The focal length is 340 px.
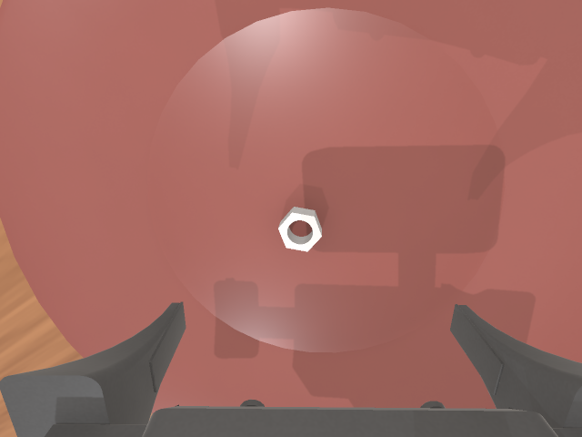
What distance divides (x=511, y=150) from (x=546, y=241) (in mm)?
40

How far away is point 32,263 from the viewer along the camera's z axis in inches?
5.88

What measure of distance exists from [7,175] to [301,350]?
0.489ft

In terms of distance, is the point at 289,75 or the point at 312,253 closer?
the point at 289,75

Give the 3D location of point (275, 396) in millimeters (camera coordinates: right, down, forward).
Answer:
(-8, 90, 174)

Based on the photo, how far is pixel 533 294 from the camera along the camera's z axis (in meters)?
0.14

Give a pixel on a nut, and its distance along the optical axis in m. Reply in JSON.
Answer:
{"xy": [296, 239], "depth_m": 0.148}

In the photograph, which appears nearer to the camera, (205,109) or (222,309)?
(205,109)

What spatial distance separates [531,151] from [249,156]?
10.9cm

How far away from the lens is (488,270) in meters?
0.15

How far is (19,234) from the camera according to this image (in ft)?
0.47

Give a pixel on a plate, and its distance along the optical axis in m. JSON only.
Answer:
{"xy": [274, 122], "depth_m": 0.137}

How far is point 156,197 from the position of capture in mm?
152

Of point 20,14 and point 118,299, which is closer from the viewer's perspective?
point 20,14

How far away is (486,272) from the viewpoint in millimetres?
149

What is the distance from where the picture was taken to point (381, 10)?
0.396 feet

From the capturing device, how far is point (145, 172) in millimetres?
149

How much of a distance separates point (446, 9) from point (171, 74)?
102 millimetres

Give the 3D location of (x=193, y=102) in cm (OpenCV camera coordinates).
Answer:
(-3.9, -4.6, 13.7)
